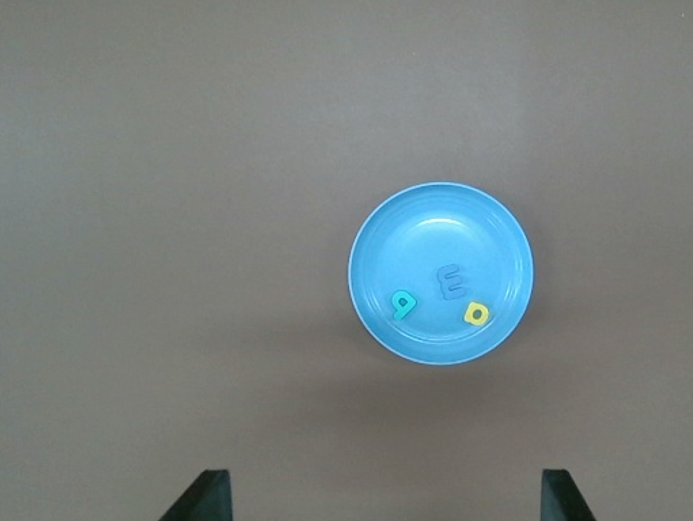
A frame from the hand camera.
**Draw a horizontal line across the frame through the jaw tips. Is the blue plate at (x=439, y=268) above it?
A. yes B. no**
A

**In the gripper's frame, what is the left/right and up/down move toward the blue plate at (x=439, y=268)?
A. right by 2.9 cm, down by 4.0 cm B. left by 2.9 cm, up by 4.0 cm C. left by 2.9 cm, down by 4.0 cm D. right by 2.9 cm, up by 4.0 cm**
D

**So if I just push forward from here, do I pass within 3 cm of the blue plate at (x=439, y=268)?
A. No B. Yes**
A

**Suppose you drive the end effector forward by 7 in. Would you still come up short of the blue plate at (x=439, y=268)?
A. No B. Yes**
B

